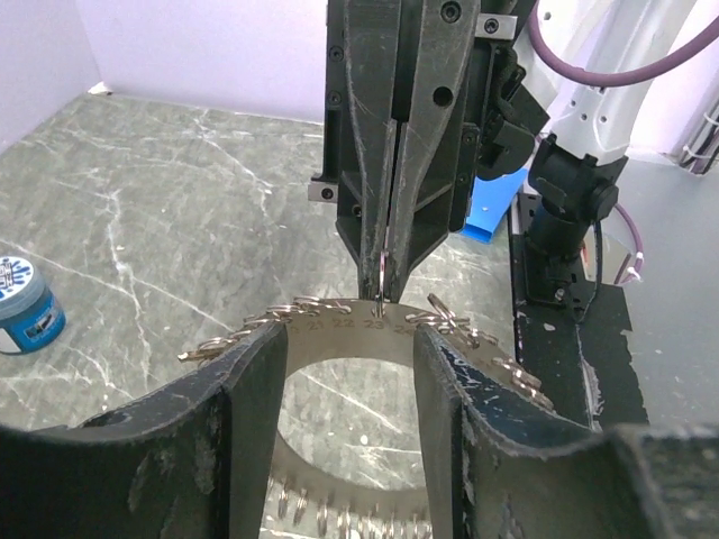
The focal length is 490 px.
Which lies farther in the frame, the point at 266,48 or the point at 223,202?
the point at 266,48

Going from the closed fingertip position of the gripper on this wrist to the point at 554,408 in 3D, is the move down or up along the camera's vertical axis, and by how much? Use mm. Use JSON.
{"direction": "down", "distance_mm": 109}

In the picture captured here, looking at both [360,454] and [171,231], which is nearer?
[360,454]

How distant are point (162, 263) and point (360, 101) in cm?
43.2

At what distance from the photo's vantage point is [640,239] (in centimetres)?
61.3

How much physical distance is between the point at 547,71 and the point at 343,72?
0.597 ft

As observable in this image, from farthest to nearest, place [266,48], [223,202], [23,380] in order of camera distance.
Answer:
[266,48], [223,202], [23,380]

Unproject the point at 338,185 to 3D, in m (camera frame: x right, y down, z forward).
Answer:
(-0.010, -0.040, 0.230)

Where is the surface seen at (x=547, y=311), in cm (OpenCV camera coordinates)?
(20.5, 4.6, 52.2)

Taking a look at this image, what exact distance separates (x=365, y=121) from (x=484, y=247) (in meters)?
0.442

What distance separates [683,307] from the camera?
0.534 meters

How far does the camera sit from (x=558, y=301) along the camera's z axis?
0.524 m

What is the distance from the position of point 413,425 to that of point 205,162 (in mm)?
478

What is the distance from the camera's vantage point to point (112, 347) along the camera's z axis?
1.531 feet

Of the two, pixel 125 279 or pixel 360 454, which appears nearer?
pixel 360 454

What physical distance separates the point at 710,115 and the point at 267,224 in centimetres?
66.4

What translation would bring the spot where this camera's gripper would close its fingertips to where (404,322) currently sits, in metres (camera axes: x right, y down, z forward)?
(0.019, 0.000, 0.021)

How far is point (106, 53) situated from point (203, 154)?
317 mm

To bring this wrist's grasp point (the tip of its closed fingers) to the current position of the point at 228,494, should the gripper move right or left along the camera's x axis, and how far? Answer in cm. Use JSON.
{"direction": "left", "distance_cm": 2.1}

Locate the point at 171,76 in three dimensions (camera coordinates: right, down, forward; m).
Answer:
(-0.325, -0.333, 0.842)

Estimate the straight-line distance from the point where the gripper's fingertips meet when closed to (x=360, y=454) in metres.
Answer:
0.289

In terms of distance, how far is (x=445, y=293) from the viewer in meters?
0.536

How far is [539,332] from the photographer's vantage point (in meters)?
0.501

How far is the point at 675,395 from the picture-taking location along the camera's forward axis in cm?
45.2

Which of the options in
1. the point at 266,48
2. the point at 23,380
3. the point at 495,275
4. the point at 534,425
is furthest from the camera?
the point at 266,48

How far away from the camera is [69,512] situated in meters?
0.048

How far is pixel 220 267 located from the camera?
0.548 metres
